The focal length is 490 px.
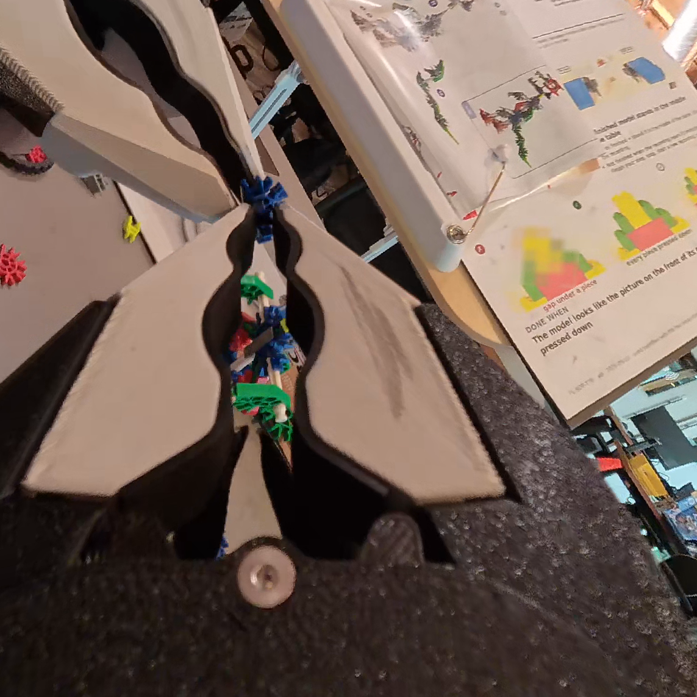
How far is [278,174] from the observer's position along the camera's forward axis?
24.63 inches

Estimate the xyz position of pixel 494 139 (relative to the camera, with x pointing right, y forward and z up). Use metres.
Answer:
(0.095, 0.332, 0.144)

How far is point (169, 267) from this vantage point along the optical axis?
99mm

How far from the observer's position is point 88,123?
10.6 centimetres

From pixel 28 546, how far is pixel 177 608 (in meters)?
0.021

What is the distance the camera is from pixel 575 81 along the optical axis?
37.2cm

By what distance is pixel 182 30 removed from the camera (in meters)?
0.122

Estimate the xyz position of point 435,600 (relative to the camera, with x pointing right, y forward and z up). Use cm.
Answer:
(0.8, 5.7, -2.4)

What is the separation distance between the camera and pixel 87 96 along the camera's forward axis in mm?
105

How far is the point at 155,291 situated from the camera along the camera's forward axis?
9.3 centimetres

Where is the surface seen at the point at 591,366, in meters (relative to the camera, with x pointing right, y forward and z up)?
(0.133, 0.312, -0.004)

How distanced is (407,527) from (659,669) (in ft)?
0.084

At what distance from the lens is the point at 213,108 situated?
0.130 m

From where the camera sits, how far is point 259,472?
33.1 cm

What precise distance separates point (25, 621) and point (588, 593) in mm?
59
